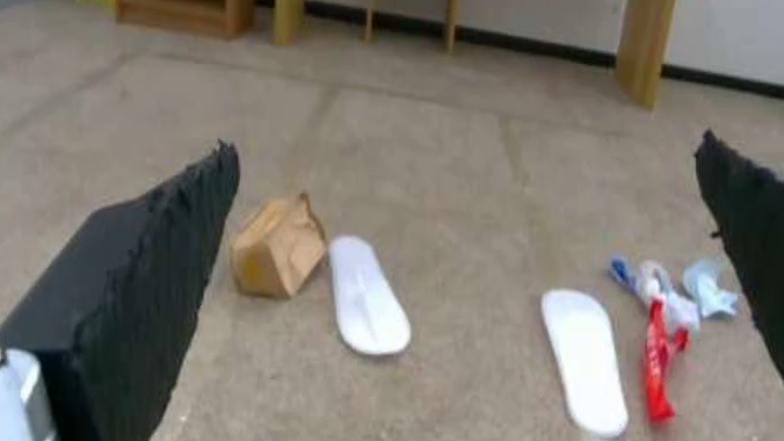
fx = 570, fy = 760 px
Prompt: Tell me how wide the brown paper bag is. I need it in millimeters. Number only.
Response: 164

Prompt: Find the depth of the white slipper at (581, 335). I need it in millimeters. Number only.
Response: 895

